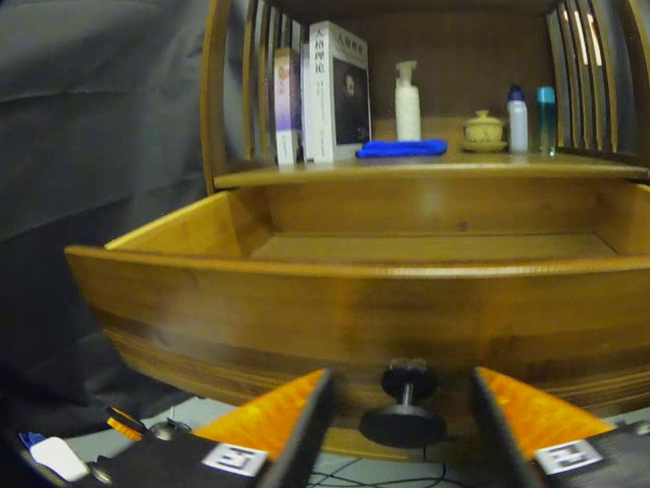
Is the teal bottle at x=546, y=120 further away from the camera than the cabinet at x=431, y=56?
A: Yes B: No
B
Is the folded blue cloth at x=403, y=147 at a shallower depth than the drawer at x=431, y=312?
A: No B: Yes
A
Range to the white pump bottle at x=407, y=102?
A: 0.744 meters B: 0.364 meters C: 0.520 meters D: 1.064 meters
C
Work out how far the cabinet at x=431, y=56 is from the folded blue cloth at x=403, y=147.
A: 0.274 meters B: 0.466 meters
A
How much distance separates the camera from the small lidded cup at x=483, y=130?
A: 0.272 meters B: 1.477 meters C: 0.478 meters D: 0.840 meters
C
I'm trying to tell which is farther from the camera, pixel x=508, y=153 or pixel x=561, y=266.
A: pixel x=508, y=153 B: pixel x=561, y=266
A
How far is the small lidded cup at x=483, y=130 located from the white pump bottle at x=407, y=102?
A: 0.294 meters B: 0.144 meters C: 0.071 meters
B
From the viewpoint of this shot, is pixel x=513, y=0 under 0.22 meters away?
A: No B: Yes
A
